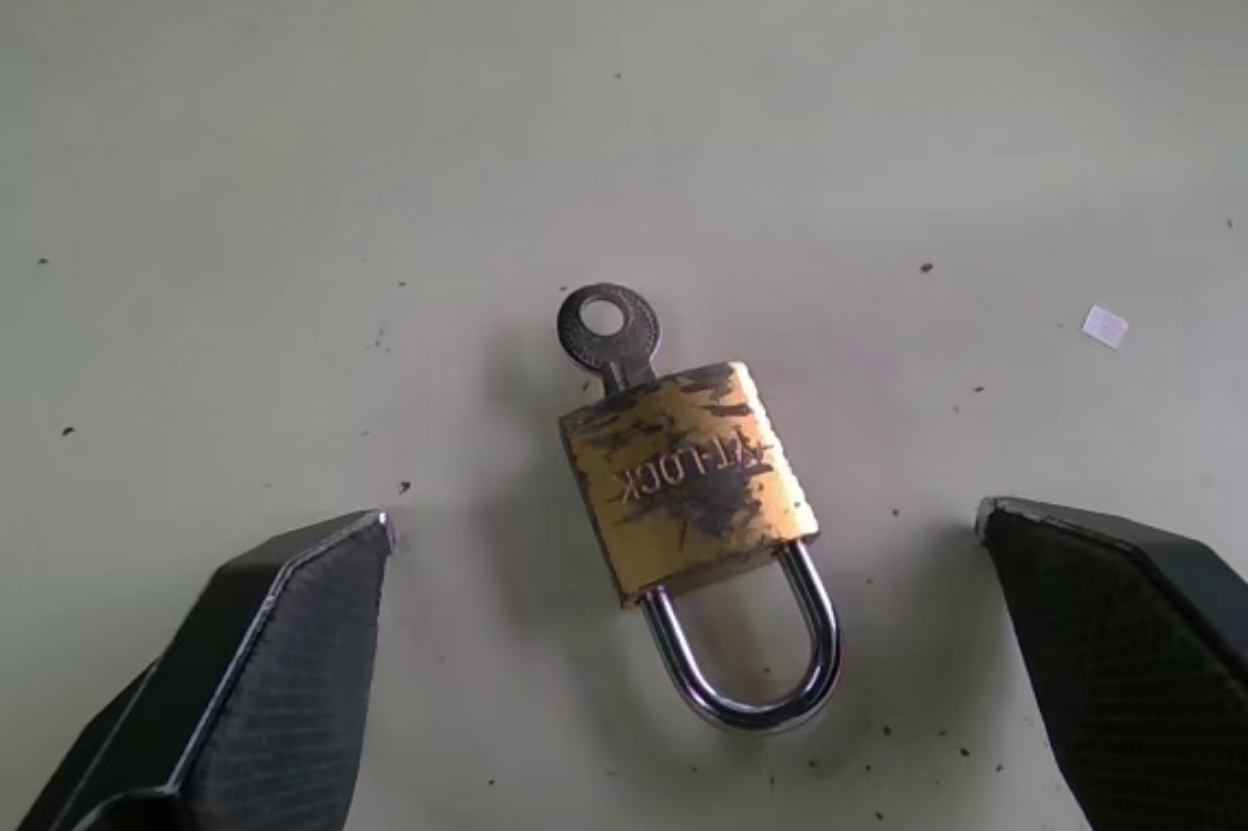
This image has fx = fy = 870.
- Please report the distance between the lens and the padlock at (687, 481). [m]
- I'd say 0.097 metres.
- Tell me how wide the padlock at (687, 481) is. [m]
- The padlock at (687, 481): about 0.023 metres.
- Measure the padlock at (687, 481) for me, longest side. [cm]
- About 5.9 centimetres.
